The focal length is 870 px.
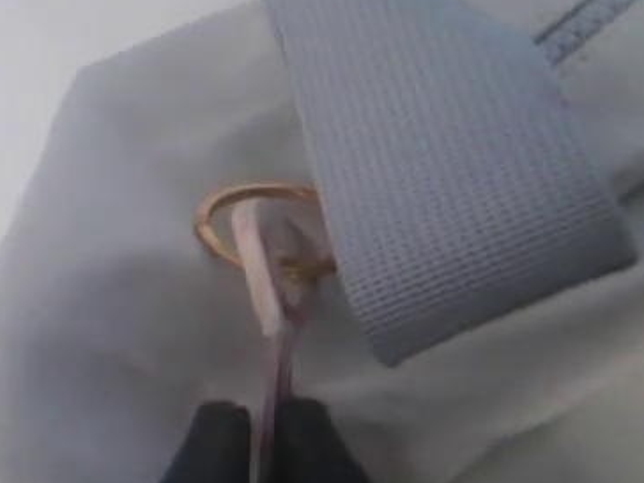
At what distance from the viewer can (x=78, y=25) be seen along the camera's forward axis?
0.267 meters

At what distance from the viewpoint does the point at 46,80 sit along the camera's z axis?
10.55 inches

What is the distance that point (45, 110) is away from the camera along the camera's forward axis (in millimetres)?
267

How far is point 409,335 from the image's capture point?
0.127 metres

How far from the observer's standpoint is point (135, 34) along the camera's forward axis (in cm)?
26.1

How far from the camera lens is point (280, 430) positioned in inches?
4.16

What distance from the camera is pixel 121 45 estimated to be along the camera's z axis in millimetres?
262
